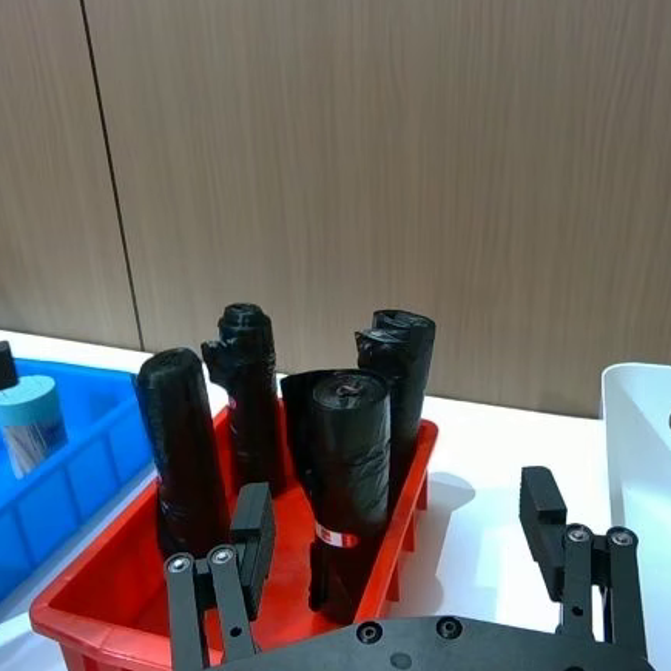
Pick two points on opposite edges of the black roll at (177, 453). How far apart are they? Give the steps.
Actual size: about 3.7 cm
Edges: (153, 457), (214, 448)
Size in pixels = sqrt((214 - 153)^2 + (457 - 448)^2) = 62 px
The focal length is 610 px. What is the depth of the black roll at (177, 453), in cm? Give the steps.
Depth = focal length * actual size / size in pixels = 610 * 3.7 / 62 = 36.4 cm
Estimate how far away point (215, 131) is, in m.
0.630
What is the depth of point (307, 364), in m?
0.696
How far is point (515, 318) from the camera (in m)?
0.599
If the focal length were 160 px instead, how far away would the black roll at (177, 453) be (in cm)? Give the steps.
Depth = focal length * actual size / size in pixels = 160 * 3.7 / 62 = 9.5 cm
